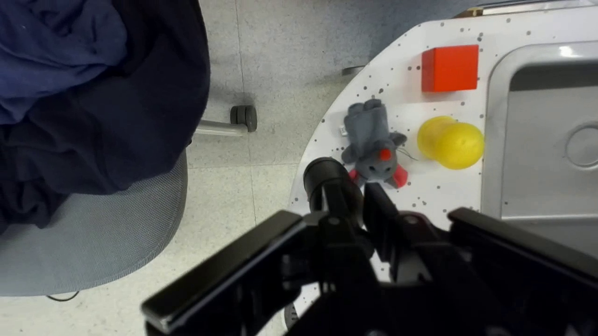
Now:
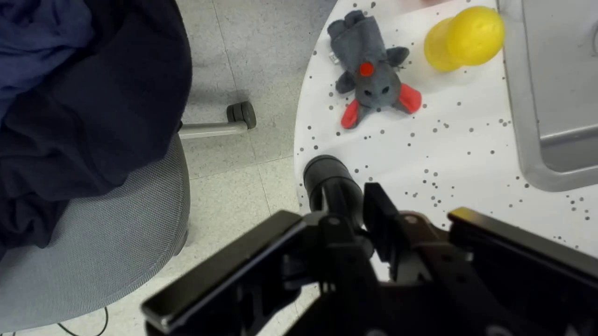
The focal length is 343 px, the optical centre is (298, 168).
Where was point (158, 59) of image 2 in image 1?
[181, 86]
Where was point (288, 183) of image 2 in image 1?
[276, 188]
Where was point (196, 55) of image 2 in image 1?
[211, 51]
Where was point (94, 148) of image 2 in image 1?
[108, 156]
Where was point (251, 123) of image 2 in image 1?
[251, 127]
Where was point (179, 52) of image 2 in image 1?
[201, 79]
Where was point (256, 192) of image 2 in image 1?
[244, 191]
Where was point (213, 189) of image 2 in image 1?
[204, 181]
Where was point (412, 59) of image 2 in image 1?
[406, 143]
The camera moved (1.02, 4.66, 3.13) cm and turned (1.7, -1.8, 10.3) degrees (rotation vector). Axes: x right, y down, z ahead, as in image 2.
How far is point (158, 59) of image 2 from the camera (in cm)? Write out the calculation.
In image 1: (181, 86)
Lens distortion: small
With the camera's turn undone = (181, 86) rotated by (-1.7, 1.8, -10.3) degrees = (182, 118)
Disparity in y = 118 - 59 = 59 px
Pixels from centre = 118 - 168 = -50 px
Depth = (focal length · move down - pixels from centre · move ahead) / disparity = (343 · 4.66 - (-50) · 3.13) / 59 = (1598.38 - (-156.5)) / 59 = 1754.88 / 59 = 29.7 cm
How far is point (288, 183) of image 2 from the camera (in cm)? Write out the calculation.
In image 1: (276, 188)
Lens distortion: small
With the camera's turn undone = (276, 188) rotated by (-1.7, 1.8, -10.3) degrees = (292, 201)
Disparity in y = 201 - 183 = 18 px
Pixels from centre = 201 - 168 = 33 px
Depth = (focal length · move down - pixels from centre · move ahead) / disparity = (343 · 4.66 - 33 · 3.13) / 18 = (1598.38 - 103.29) / 18 = 1495.09 / 18 = 83.1 cm
